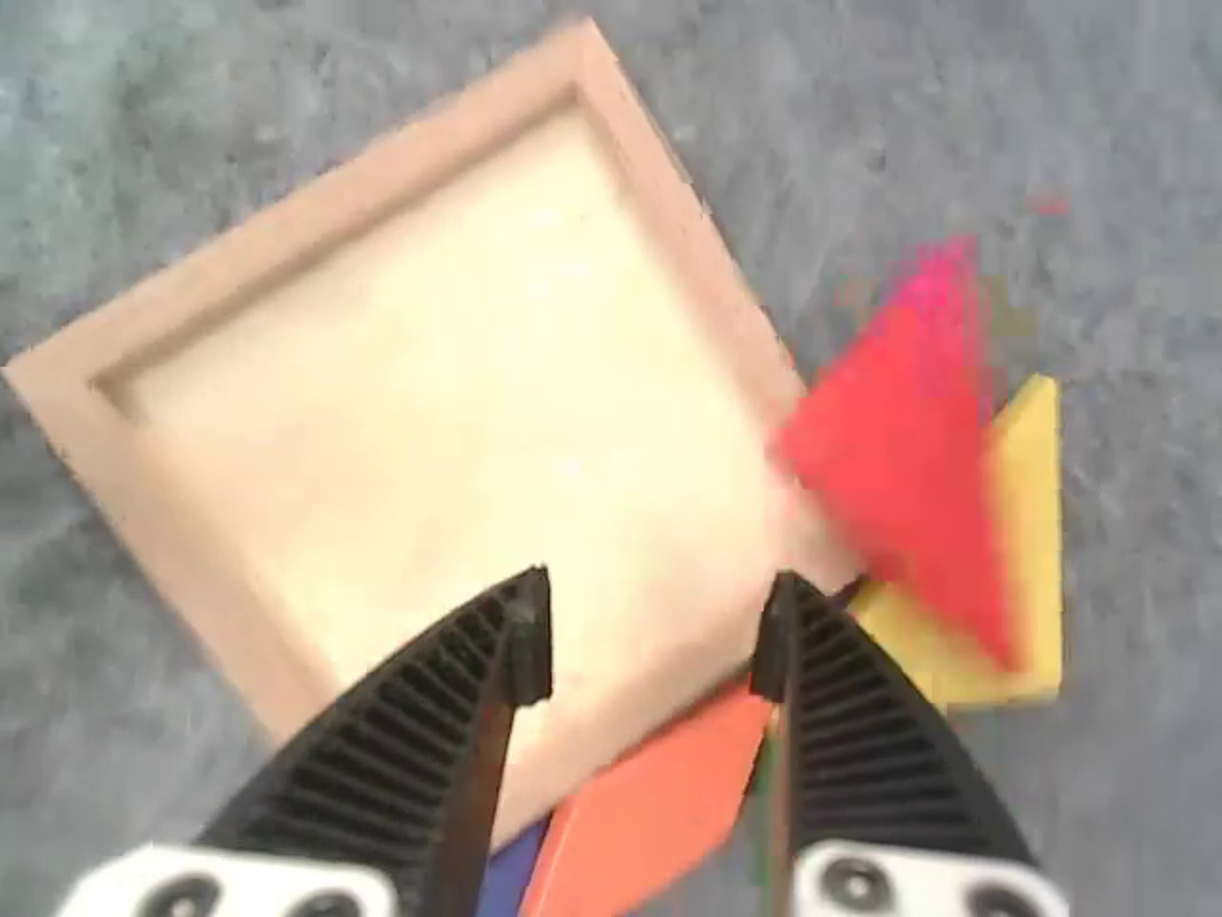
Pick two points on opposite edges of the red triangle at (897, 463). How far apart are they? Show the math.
Physical span: about 4.4 cm
Opposite edges: (796, 474), (984, 454)
Span in the image = sqrt((984 - 796)^2 + (474 - 454)^2) = 189 px
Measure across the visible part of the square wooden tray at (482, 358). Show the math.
Physical span: about 13.1 cm
Opposite edges: (198, 635), (753, 301)
Span in the image = sqrt((753 - 198)^2 + (635 - 301)^2) = 648 px
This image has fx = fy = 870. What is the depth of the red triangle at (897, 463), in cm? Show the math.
Distance = focal length * physical span / span in the image = 870 * 4.4 / 189 = 20.3 cm
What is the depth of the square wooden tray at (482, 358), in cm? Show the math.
Distance = focal length * physical span / span in the image = 870 * 13.1 / 648 = 17.6 cm
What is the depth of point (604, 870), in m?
0.175
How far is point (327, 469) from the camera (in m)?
0.174
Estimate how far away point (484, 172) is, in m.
0.177
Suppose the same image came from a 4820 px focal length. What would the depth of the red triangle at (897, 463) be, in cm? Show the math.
Distance = focal length * physical span / span in the image = 4820 * 4.4 / 189 = 112.2 cm
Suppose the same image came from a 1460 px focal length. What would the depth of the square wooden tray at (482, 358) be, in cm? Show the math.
Distance = focal length * physical span / span in the image = 1460 * 13.1 / 648 = 29.5 cm
